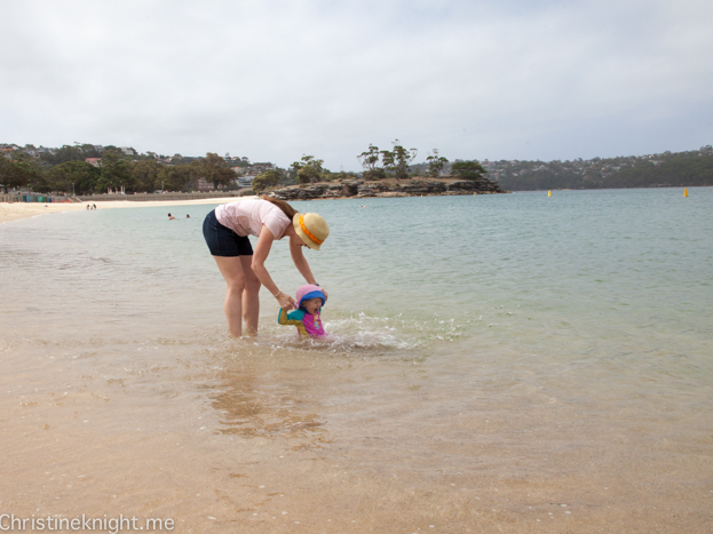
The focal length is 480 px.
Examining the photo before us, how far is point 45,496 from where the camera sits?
6.55 feet

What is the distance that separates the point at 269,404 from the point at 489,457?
1442mm

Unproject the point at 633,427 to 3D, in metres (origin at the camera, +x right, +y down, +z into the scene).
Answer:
(1.66, 0.96, 2.81)

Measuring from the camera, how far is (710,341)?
473 centimetres

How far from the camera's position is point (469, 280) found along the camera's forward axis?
345 inches

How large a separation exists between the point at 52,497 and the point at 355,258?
10580 mm

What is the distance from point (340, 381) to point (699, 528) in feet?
7.65

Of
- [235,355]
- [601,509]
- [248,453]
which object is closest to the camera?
[601,509]

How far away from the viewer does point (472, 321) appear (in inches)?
224

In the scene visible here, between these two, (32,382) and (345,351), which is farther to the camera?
(345,351)

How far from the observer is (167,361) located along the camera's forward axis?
13.3 ft

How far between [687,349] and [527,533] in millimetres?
3702

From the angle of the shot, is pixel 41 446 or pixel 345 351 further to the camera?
pixel 345 351

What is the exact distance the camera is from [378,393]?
3.37m

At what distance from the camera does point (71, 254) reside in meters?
13.0

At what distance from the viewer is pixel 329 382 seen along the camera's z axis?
3.60m

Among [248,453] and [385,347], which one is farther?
[385,347]

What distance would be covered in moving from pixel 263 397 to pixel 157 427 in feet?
2.39

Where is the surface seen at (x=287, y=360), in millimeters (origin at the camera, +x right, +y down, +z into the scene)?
(-586, 806, 4138)

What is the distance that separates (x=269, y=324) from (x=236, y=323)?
1144 millimetres

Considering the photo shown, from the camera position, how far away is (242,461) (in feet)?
7.65

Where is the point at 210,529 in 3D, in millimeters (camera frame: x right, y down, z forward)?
(-542, 977, 1801)

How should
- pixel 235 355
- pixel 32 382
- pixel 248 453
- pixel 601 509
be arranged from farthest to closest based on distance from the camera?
pixel 235 355, pixel 32 382, pixel 248 453, pixel 601 509
